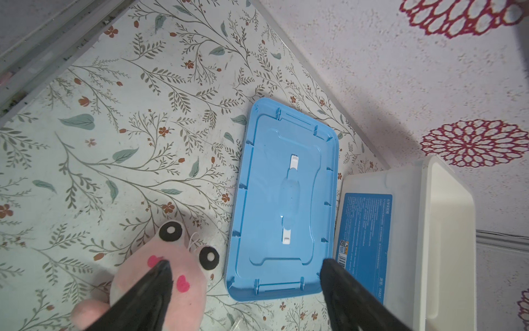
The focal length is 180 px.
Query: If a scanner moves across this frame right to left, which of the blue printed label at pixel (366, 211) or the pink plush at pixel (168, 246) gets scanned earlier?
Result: the blue printed label
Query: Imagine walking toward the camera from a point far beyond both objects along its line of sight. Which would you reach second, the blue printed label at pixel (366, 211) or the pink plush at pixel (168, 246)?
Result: the pink plush
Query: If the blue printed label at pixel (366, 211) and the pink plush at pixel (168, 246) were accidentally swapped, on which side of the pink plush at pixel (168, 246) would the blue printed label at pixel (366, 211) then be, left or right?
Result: left
